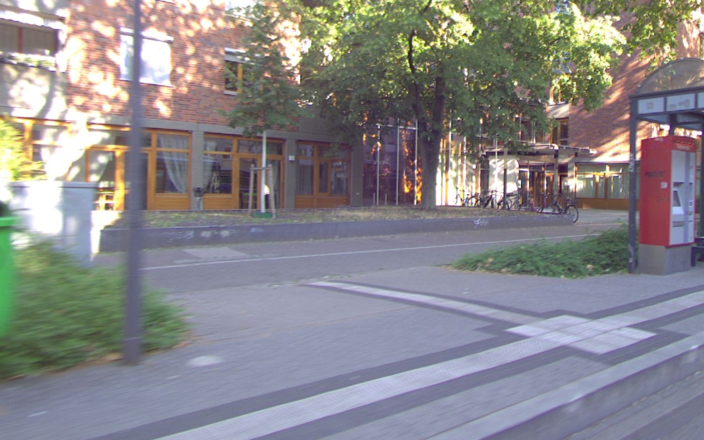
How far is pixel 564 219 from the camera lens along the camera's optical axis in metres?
19.9

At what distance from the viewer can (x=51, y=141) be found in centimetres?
1905

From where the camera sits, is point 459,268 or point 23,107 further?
point 23,107

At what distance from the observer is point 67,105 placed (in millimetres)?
19079

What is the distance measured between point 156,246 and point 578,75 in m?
16.5

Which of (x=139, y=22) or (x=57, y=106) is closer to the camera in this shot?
(x=139, y=22)

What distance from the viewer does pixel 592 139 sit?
34941 millimetres

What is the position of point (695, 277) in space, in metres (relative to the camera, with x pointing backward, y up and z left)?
(-6.94, -0.75, -4.58)

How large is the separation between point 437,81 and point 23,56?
14105mm

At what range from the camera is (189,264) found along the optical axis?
952 centimetres

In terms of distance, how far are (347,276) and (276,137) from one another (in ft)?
53.4

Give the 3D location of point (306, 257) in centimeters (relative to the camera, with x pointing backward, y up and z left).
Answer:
(-1041, -66, 82)

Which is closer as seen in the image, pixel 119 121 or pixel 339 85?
pixel 119 121

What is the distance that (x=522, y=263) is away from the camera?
818 centimetres

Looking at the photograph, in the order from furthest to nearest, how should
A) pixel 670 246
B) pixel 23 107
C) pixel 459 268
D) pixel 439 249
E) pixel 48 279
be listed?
pixel 23 107, pixel 439 249, pixel 459 268, pixel 670 246, pixel 48 279

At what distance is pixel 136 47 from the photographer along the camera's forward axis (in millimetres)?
3755

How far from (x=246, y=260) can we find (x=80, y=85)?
12856 mm

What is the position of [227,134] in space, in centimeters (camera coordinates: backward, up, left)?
(-2246, 330, 492)

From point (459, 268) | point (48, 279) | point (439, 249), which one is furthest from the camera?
point (439, 249)

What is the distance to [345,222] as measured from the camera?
14.2 meters

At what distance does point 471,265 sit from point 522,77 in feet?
37.2

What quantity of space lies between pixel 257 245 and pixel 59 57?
1332 cm

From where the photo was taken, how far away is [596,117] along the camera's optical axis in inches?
1365
